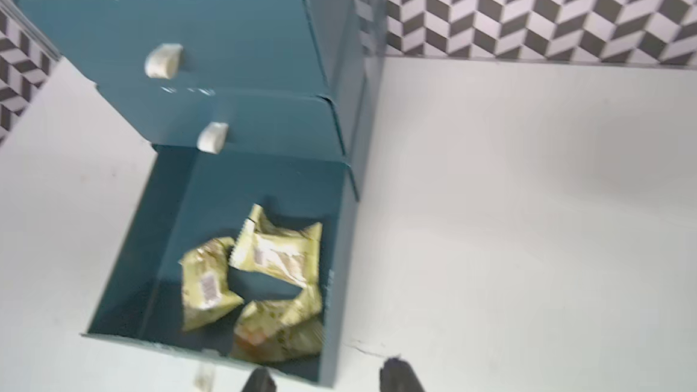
Projected onto the approach axis, the distance from the fingertips to the packet near (207,297) comes to 0.179 metres.
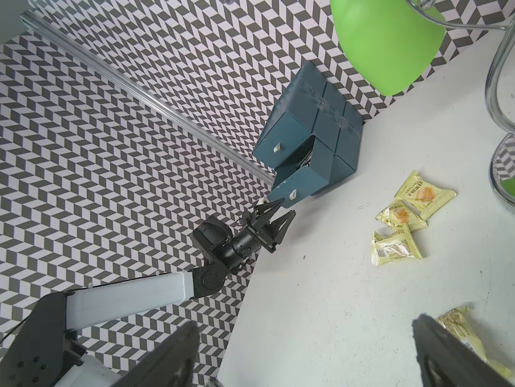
Projected onto the approach axis, the distance from the fingertips to the pale yellow cookie packet near (396,215) comes to 0.239 metres.
